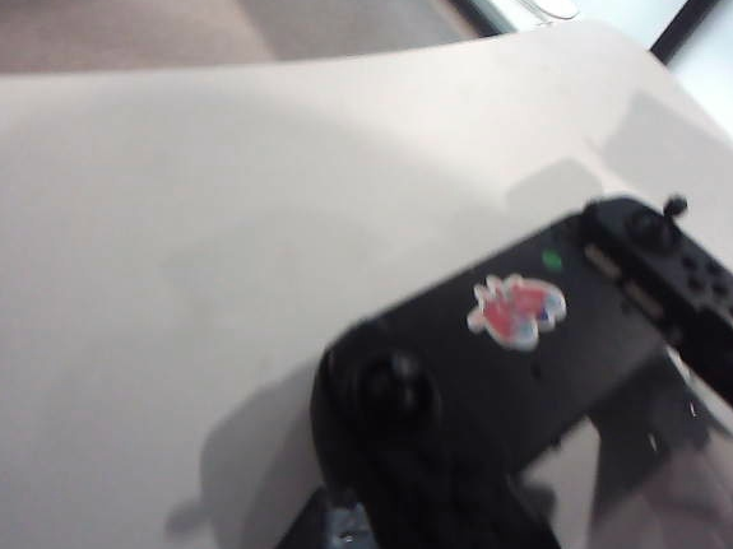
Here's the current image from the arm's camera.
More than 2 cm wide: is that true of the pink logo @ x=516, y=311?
Yes

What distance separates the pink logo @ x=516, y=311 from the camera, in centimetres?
25.4 cm

